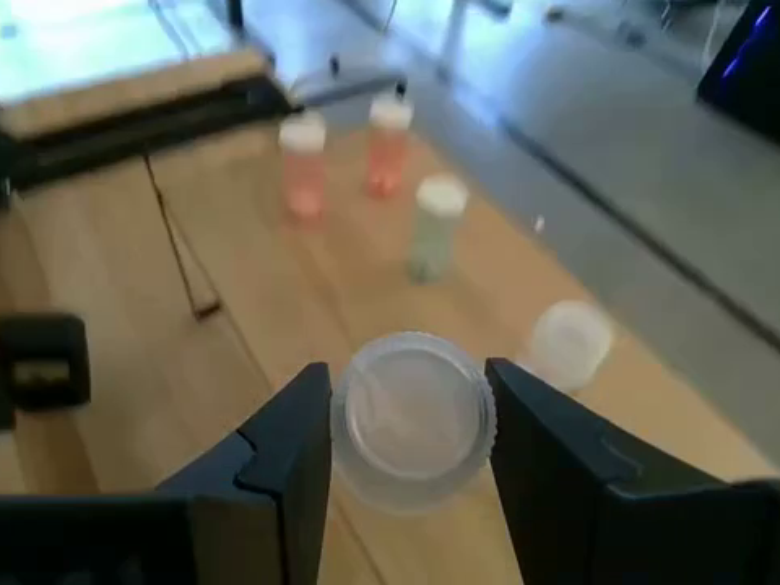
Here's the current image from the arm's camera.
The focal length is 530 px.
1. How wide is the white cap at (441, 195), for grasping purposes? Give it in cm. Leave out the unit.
2.8
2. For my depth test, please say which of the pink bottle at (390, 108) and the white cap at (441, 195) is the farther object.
pink bottle
